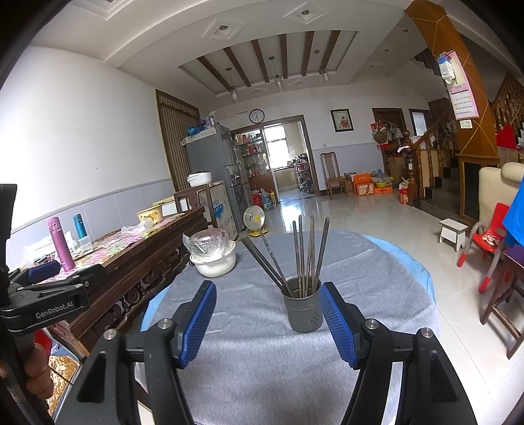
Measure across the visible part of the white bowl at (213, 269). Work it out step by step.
Real span ≈ 14.8 cm
Edge pixels: (196, 267), (236, 259)
Apparent span = √((236 − 196)² + (267 − 259)²) = 41 px
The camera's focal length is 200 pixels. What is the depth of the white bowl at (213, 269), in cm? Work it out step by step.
Distance = focal length × real span ÷ apparent span = 200 × 14.8 ÷ 41 = 72.2 cm
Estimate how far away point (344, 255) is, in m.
0.636
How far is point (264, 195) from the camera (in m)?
4.378
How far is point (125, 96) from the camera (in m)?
1.501
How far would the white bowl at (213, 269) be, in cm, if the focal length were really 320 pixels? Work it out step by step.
Distance = focal length × real span ÷ apparent span = 320 × 14.8 ÷ 41 = 115.5 cm
